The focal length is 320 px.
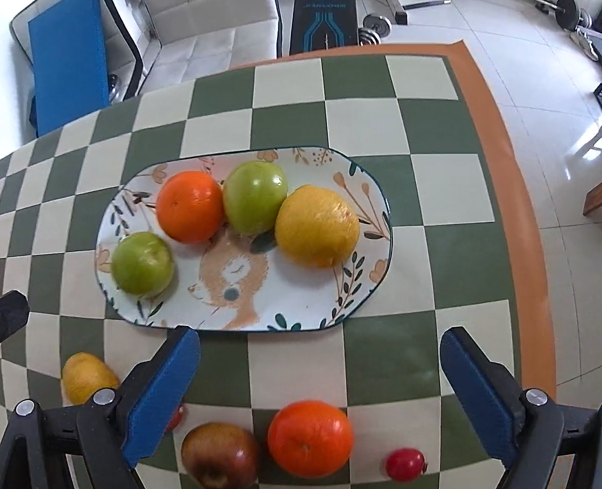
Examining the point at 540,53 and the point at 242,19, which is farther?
the point at 540,53

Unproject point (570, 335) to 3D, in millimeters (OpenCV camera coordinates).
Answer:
(944, 329, 787)

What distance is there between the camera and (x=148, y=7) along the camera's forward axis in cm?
66.9

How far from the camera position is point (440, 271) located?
0.248 m

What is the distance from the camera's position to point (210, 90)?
1.093 feet

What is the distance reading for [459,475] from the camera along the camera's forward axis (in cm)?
19.4

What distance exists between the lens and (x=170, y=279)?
248 millimetres

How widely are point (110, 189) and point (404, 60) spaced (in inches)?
14.67

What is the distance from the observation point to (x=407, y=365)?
0.231 meters

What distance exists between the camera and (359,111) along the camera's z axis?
0.301m

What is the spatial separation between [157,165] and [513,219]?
34.4 centimetres

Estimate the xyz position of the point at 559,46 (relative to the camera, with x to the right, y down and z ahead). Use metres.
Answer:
(1.585, -1.240, 1.176)

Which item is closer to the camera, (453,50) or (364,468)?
(364,468)

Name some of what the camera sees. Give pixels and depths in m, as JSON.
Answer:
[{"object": "red-brown apple", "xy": [221, 457], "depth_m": 0.178}, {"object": "flowered plate", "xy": [270, 309], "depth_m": 0.242}, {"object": "big yellow fruit", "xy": [317, 225], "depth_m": 0.211}]

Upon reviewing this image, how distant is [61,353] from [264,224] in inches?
11.01

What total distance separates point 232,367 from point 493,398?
0.218m

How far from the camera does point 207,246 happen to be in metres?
0.270

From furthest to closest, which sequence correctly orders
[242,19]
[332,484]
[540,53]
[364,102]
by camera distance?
[540,53], [242,19], [364,102], [332,484]
